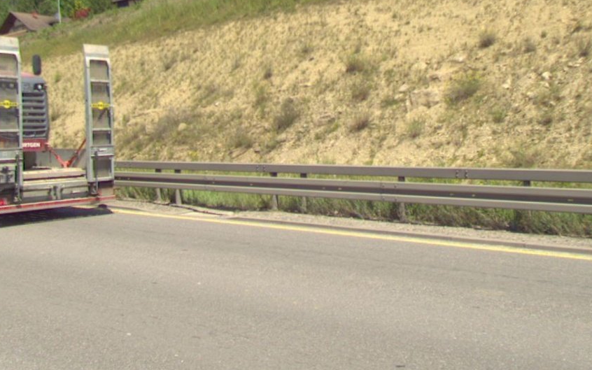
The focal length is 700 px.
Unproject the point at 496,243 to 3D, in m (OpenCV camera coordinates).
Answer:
(2.55, 0.70, 9.07)

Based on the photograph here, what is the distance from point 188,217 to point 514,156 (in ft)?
21.5

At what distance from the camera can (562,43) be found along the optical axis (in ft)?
56.3

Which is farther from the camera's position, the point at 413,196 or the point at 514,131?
the point at 514,131

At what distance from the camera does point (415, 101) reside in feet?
56.9

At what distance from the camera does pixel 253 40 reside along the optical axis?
26203mm

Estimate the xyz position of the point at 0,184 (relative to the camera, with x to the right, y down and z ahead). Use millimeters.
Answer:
(-4802, -13, 11206)

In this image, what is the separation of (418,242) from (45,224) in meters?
6.77

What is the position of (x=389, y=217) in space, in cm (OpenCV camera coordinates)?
(148, 49, 1124)

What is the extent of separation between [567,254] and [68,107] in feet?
28.8

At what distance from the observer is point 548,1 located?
62.5 feet

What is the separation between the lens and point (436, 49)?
19.4 metres

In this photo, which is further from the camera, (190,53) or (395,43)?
(190,53)

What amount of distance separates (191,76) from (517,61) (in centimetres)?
1274

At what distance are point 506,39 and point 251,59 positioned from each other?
9.56 metres

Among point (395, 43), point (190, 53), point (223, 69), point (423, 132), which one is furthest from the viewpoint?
point (190, 53)

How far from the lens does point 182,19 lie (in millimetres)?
32590

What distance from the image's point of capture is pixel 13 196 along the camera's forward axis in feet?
35.4

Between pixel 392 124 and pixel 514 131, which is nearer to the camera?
pixel 514 131

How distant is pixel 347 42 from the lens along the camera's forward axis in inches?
882

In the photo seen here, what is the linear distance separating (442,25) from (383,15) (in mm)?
3131

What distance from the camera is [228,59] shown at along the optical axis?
84.2 feet

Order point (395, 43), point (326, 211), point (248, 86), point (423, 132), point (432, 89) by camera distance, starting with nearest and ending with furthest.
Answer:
1. point (326, 211)
2. point (423, 132)
3. point (432, 89)
4. point (395, 43)
5. point (248, 86)
